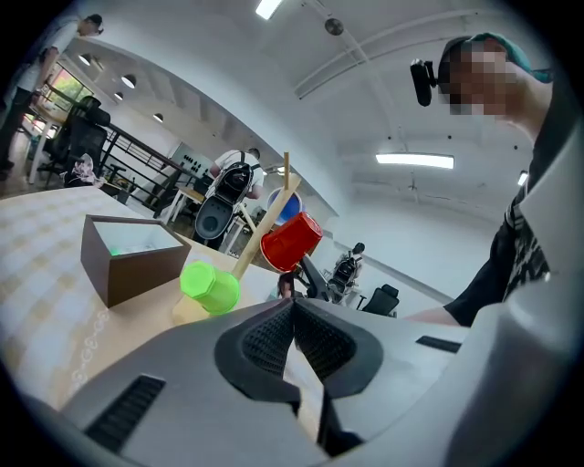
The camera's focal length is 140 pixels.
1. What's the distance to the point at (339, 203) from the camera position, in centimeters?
350 cm, roughly.
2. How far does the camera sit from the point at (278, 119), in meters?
Around 2.11 m.
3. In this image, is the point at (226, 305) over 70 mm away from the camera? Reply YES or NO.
YES
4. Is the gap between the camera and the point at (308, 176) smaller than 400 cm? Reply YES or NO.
YES
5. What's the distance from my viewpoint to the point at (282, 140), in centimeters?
228 cm from the camera.
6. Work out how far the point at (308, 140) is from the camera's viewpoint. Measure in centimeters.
Looks like 254 cm.
